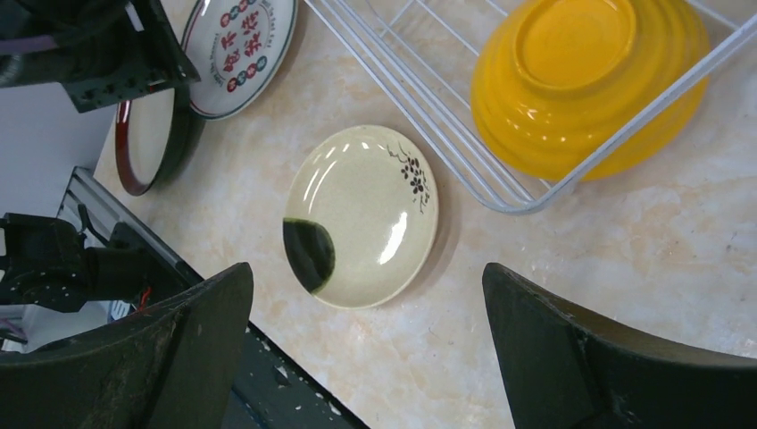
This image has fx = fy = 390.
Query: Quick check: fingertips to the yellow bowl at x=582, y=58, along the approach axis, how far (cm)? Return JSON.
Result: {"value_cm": 10}
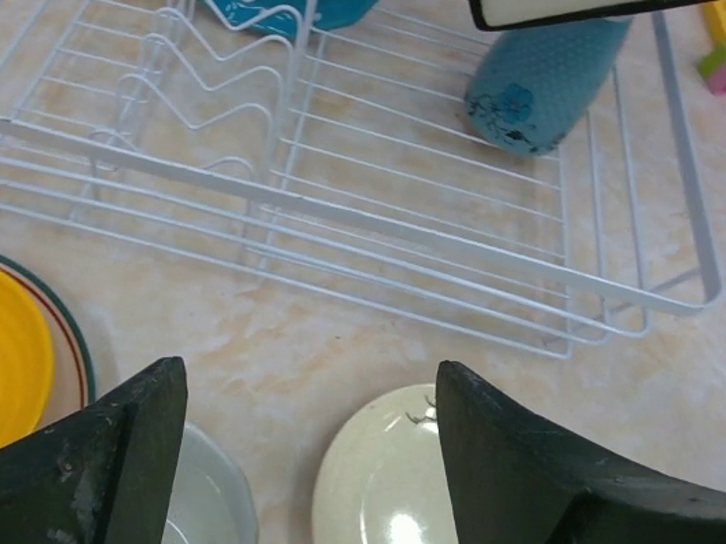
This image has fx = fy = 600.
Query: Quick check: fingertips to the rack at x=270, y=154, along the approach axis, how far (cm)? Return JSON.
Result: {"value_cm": 26}
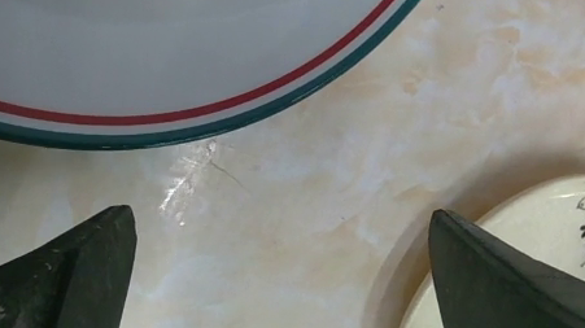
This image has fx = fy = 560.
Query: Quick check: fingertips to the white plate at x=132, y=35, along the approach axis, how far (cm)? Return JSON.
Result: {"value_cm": 4}
